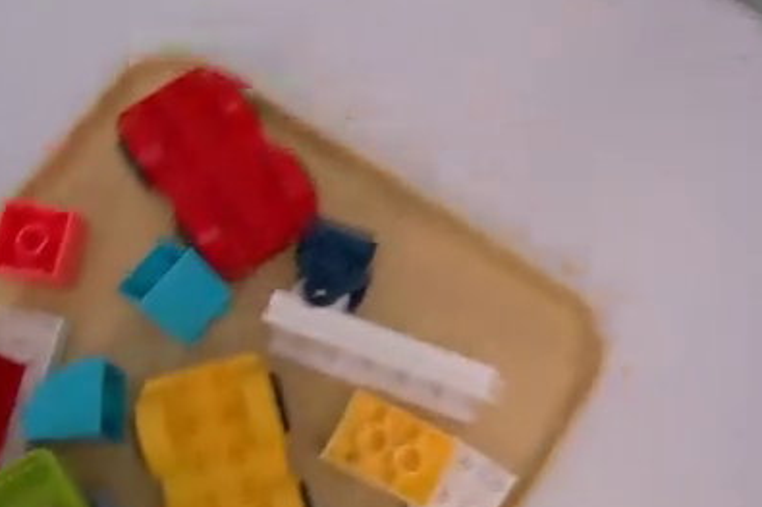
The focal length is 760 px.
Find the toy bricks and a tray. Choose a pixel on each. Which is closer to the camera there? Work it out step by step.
Toy bricks: at (220, 471), depth ≈ 31.0 cm
Tray: at (516, 326), depth ≈ 35.2 cm
Compare the depths: 31.0 < 35.2
Closer: toy bricks
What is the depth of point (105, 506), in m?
0.322
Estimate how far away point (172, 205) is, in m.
0.331
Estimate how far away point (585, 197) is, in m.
0.376
